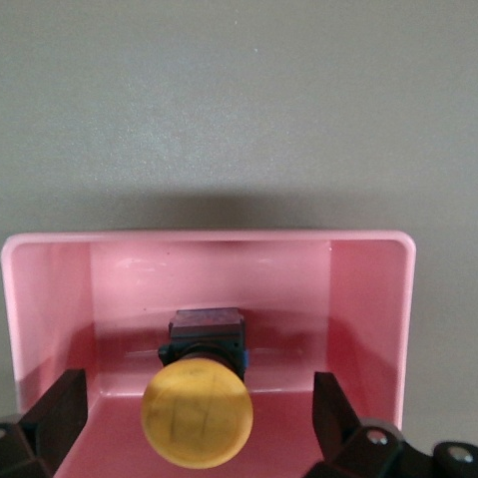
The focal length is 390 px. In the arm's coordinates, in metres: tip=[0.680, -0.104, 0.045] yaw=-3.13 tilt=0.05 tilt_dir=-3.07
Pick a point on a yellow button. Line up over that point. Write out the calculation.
Yellow button: at (197, 403)
Going straight down, the gripper lands at: (203, 381)
Offset right in the image ≈ -0.002 m
Offset up in the image ≈ 0.010 m (as if seen from straight overhead; perspective puts the point's pixel below the landing spot)
Image right, in the arm's axes = (cos(yaw), sin(yaw)) = (cos(-3.13), sin(-3.13)) = (-1.000, -0.012)
Image up, in the arm's axes = (-sin(yaw), cos(yaw)) = (0.012, -1.000)
Move = offset right × image right + offset up × image up = -0.002 × (-1.000, -0.012) + 0.010 × (0.012, -1.000) = (0.002, -0.010) m
Target = tip + move = (0.680, -0.104) + (0.002, -0.010) = (0.682, -0.114) m
Length of the move = √(0.002² + (-0.010)²) = 0.010 m
Lined up already (within 0.02 m)? 0.010 < 0.02, so yes
